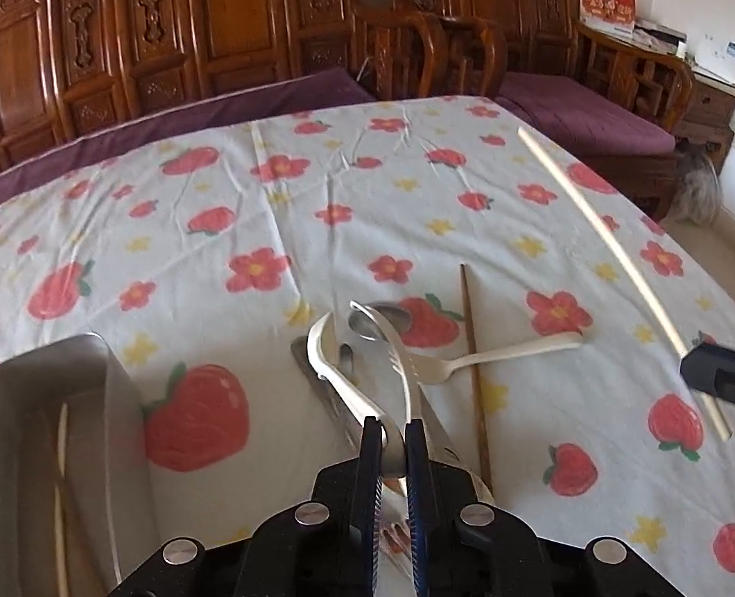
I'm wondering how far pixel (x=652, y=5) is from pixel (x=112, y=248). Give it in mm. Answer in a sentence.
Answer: Measured point to point, pixel (x=112, y=248) and pixel (x=652, y=5) are 2175 millimeters apart.
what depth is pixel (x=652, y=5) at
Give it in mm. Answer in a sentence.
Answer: The camera sees pixel (x=652, y=5) at a depth of 1252 millimeters.
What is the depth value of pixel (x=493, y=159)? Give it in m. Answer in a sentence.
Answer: The distance from the camera to pixel (x=493, y=159) is 0.492 meters.
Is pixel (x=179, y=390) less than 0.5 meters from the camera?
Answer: yes
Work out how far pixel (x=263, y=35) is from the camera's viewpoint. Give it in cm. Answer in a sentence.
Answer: Pixel (x=263, y=35) sits 102.3 centimeters from the camera.
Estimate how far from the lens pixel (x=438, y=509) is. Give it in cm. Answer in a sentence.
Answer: The depth of pixel (x=438, y=509) is 8.0 centimeters.
